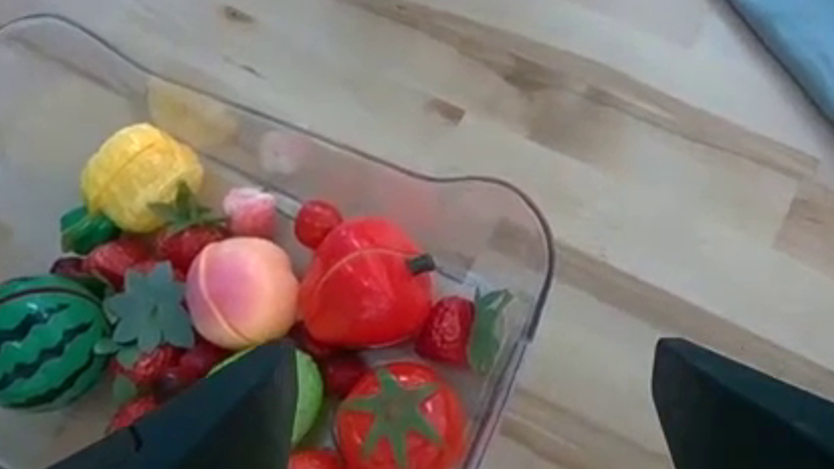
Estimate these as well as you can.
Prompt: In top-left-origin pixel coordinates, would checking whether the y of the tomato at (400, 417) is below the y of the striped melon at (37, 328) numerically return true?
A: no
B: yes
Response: A: no

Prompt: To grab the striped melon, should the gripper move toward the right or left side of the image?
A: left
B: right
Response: A: left

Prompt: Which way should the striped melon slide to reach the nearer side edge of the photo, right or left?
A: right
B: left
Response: B: left

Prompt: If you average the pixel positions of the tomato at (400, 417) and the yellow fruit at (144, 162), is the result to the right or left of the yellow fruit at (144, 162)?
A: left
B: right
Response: B: right

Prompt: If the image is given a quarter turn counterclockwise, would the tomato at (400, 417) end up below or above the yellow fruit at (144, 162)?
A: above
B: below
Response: A: above

